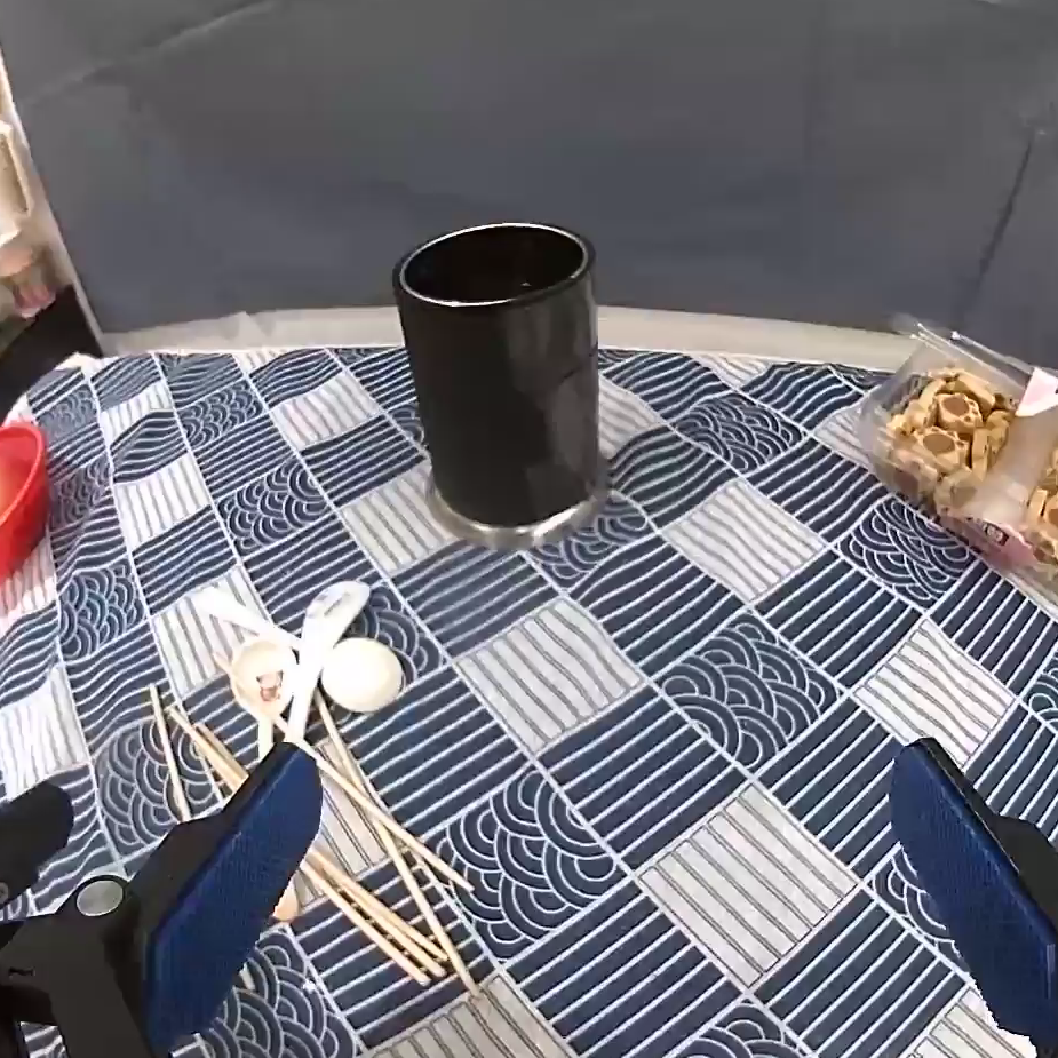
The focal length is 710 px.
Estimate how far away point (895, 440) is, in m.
0.43
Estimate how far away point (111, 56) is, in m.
0.41
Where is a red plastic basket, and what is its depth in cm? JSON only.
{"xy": [16, 531], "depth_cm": 39.9}
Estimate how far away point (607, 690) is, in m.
0.36
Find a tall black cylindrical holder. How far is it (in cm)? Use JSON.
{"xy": [499, 325], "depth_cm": 31.6}
